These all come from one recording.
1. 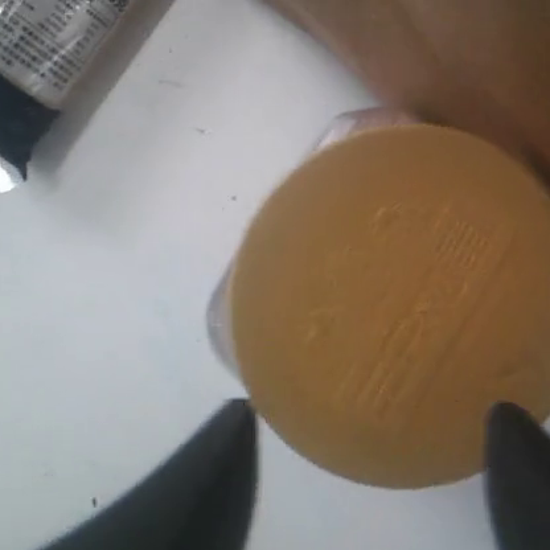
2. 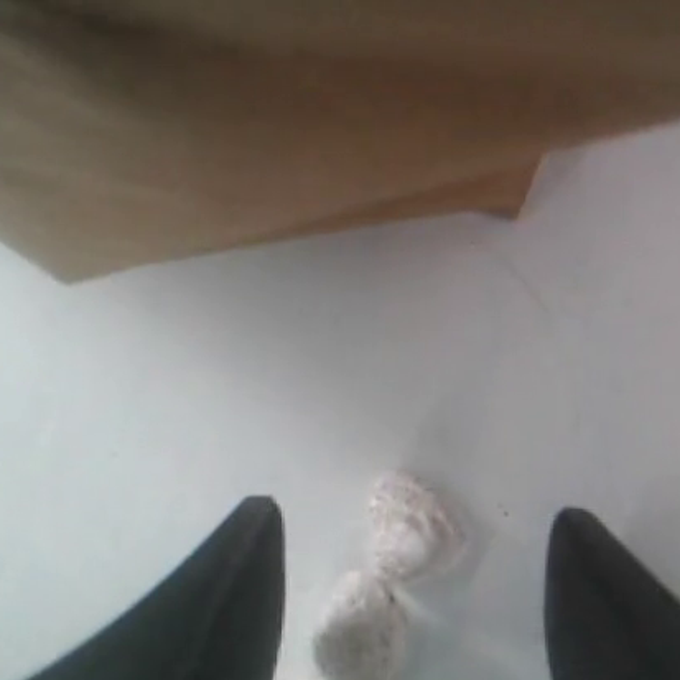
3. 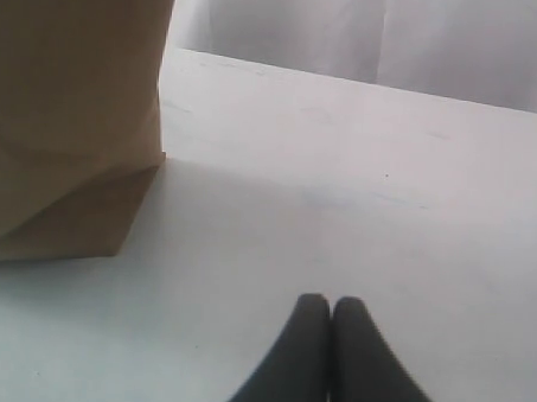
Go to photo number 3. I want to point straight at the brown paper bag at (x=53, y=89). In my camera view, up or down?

up

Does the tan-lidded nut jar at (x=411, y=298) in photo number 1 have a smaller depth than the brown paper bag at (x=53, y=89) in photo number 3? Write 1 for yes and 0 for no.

1

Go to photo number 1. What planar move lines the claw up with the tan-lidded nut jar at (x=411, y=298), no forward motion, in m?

right by 0.011, then up by 0.018

